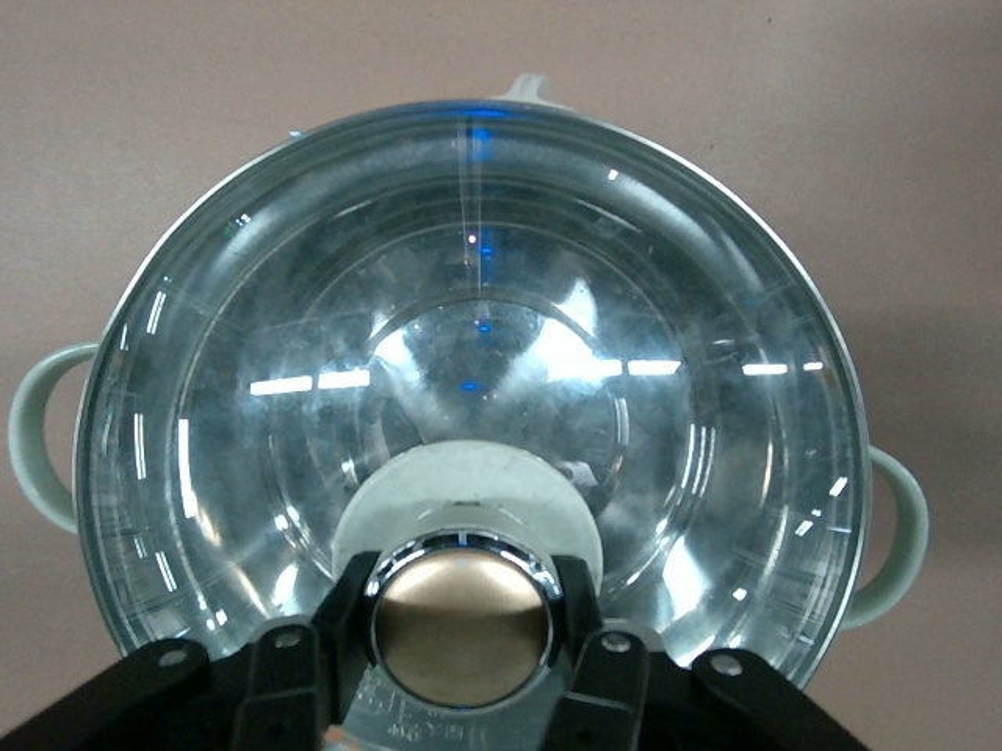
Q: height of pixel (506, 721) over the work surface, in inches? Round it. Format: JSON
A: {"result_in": 6}
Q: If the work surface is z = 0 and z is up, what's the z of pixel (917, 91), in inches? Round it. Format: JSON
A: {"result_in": 0}
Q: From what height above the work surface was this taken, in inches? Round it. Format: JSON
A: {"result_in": 12}
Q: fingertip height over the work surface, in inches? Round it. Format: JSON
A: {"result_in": 6}
